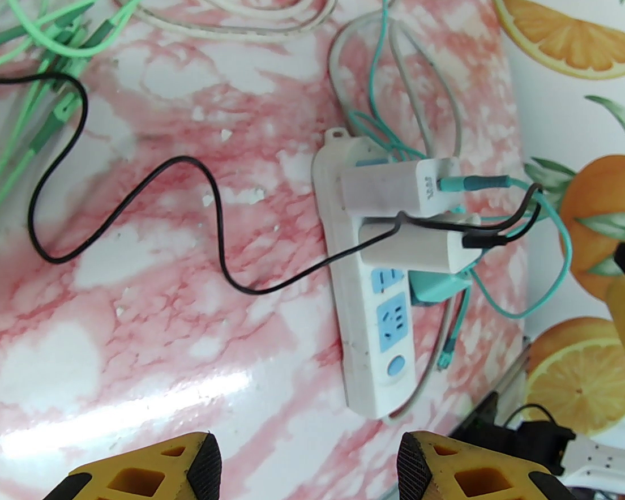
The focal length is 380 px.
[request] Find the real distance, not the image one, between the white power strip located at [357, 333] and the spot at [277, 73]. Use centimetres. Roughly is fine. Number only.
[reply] 17
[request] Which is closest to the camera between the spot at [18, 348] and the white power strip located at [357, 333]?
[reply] spot at [18, 348]
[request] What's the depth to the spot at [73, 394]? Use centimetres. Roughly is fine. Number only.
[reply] 14
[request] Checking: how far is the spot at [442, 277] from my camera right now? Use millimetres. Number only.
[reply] 265
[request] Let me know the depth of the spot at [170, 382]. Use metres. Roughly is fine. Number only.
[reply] 0.17
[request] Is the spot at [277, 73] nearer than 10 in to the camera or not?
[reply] yes
